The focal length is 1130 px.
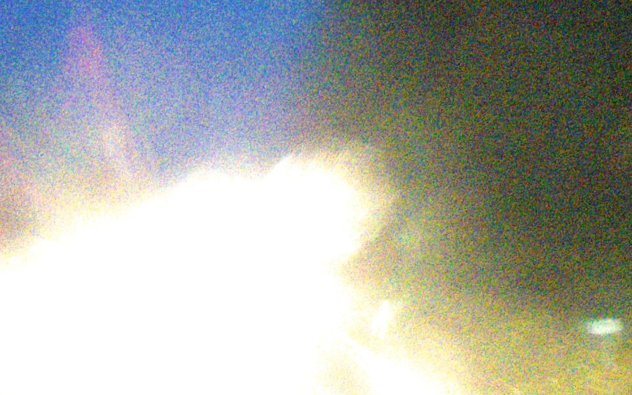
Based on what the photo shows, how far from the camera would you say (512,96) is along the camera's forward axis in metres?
28.9

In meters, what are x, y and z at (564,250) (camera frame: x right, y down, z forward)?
(4.90, 1.00, 22.38)

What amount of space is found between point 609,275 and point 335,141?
3669cm

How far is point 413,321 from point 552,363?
1610 centimetres

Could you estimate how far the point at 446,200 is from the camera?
4656 cm

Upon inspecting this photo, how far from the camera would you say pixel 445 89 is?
3421cm

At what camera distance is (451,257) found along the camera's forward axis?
1709 inches

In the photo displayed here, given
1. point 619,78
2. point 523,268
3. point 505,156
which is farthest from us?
point 505,156

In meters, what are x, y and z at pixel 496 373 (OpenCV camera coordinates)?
(2.56, 2.38, 15.96)

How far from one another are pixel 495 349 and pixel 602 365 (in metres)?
5.28

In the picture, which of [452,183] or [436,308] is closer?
[436,308]

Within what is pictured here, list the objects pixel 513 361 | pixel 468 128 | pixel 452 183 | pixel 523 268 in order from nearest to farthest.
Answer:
pixel 513 361
pixel 523 268
pixel 468 128
pixel 452 183

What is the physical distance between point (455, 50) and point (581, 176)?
1345 centimetres

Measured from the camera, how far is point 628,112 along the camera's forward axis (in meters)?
19.4

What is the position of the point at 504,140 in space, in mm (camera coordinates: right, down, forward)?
(5250, -1492, 31676)

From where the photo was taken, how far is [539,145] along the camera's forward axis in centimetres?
2661

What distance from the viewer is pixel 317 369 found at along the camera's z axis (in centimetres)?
1846

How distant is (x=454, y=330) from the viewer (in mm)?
22895

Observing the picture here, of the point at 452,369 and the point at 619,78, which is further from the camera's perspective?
the point at 619,78

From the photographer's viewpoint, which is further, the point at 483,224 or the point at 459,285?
the point at 483,224

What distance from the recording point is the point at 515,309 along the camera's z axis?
1991cm

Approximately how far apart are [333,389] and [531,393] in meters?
2.87

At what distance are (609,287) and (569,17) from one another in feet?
27.7
